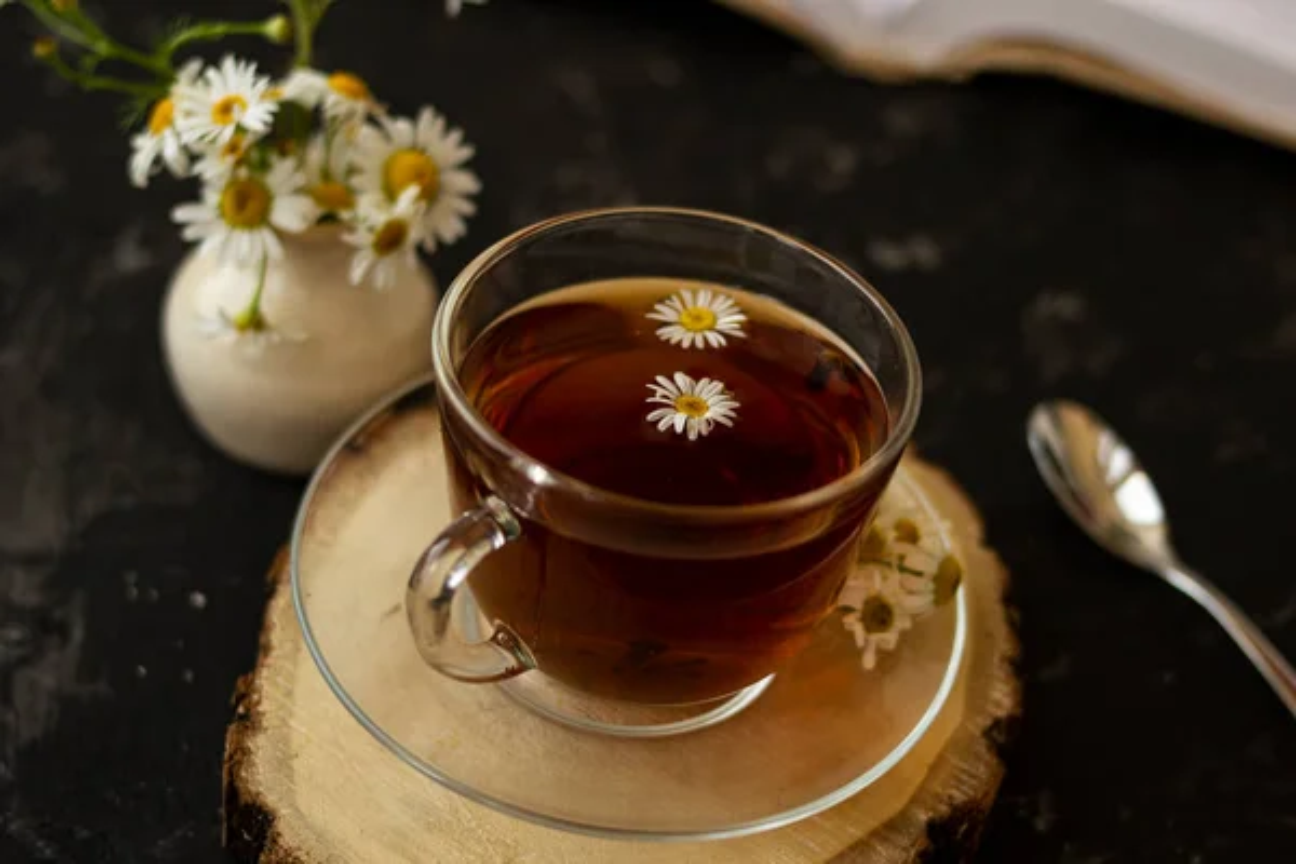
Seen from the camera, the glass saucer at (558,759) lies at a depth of 41.4 cm.
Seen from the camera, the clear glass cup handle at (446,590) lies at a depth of 38.3 cm.
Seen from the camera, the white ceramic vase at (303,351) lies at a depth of 48.8 cm.
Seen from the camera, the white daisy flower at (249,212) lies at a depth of 45.6 cm.
